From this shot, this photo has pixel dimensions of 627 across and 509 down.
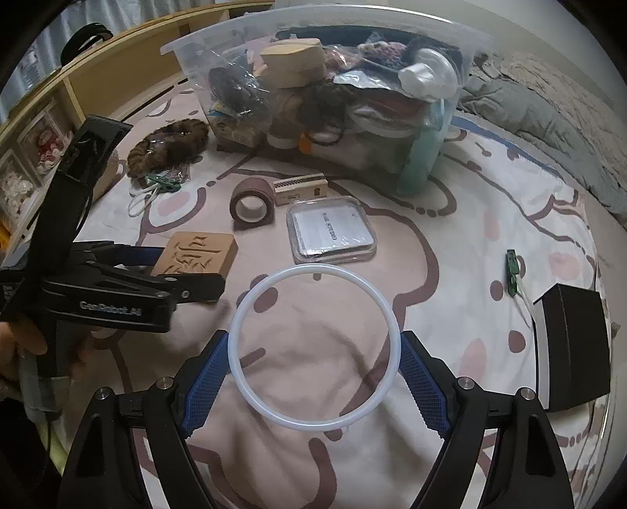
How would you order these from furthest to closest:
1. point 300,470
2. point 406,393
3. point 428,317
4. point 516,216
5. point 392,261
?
point 516,216 > point 392,261 > point 428,317 > point 406,393 > point 300,470

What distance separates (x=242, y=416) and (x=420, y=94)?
27.8 centimetres

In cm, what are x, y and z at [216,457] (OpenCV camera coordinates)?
(-7.0, 13.2, 12.1)

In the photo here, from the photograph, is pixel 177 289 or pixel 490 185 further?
pixel 490 185

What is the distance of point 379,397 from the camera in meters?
0.10

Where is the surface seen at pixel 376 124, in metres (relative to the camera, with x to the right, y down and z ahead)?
(0.057, -0.137, 0.194)

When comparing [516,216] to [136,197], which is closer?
[516,216]

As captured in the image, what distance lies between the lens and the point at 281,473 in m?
0.12

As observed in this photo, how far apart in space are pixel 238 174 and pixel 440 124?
23.9cm

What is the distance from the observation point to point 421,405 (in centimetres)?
7.6

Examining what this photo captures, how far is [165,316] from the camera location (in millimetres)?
99

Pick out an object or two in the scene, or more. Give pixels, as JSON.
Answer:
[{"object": "white ring", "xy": [316, 347]}, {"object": "clear storage bin", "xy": [325, 90]}]

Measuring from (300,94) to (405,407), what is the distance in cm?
29.5

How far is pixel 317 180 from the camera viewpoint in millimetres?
237

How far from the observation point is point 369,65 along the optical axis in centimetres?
16.4

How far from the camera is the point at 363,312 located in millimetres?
180

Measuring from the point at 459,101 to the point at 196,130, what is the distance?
2.040ft

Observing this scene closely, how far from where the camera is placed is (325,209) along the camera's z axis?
0.23 metres
